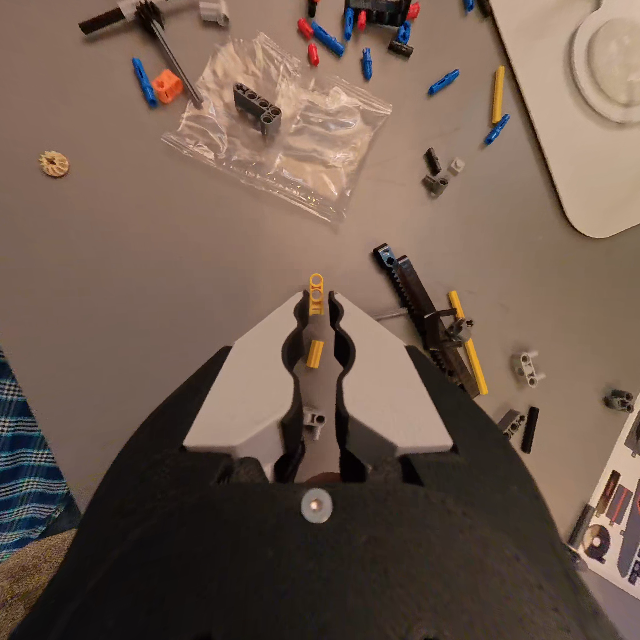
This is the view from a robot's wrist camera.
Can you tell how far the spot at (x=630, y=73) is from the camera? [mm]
I'd estimate 195 mm.
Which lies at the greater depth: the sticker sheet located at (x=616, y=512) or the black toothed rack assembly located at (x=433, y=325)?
The sticker sheet is further.
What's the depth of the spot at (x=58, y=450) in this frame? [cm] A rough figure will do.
Maybe 14 cm.
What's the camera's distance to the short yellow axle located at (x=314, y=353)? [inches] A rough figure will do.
6 in from the camera.
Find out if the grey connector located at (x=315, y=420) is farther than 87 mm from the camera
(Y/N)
Y
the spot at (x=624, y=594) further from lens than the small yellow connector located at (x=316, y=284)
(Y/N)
Y
